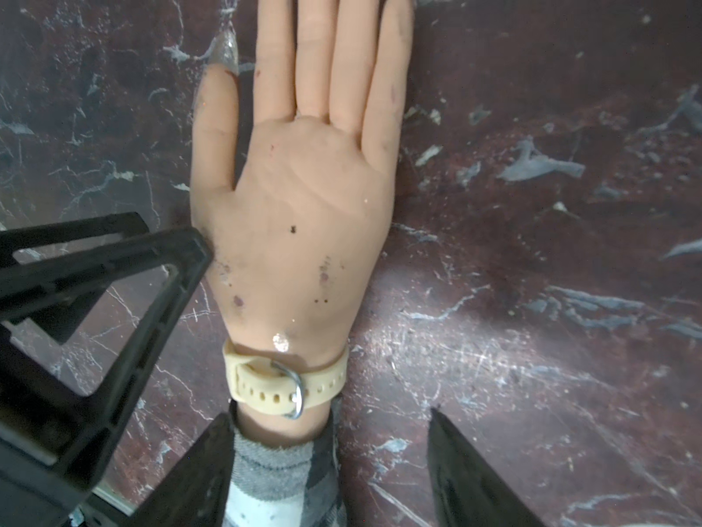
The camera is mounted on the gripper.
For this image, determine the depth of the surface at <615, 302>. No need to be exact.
Close to 5 in.
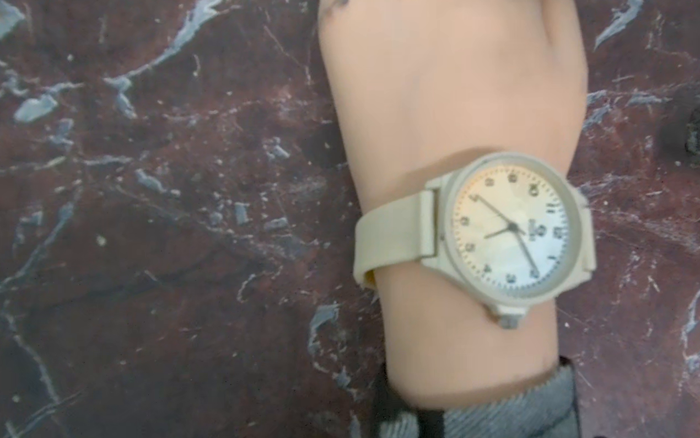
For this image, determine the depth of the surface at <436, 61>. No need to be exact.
Close to 4 in.
